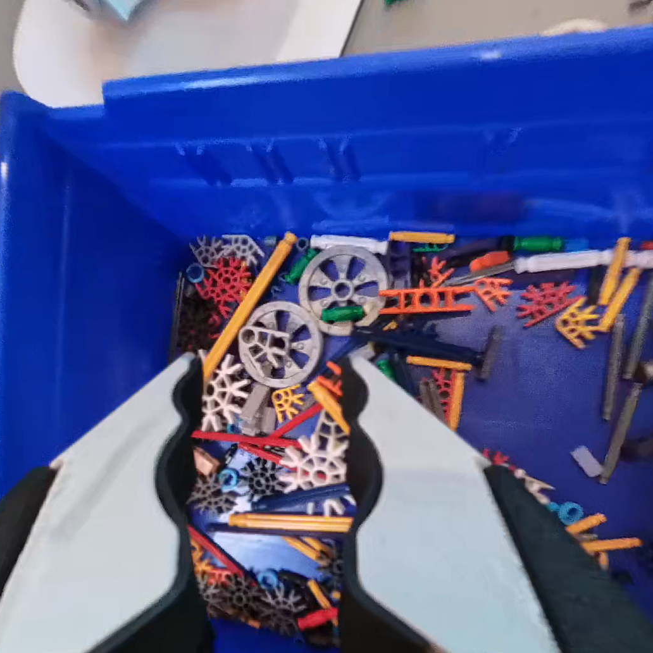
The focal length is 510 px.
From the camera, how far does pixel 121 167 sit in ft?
0.615

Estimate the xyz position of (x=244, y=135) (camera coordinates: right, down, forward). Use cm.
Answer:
(-2.7, -5.6, 16.6)

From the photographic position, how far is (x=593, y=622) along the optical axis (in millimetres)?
65

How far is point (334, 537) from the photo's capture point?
21.3 centimetres

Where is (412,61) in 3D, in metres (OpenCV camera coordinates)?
(0.018, -0.060, 0.136)

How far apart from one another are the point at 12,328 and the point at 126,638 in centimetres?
12.7

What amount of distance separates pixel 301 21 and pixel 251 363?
15.2 centimetres

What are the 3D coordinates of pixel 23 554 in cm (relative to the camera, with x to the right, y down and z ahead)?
(-4.5, 3.4, 6.6)

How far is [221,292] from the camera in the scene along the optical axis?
0.240 m

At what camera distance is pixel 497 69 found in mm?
135

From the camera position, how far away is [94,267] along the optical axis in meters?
0.189

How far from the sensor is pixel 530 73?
136 mm

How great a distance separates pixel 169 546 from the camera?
7.0 cm

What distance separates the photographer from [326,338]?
0.232m
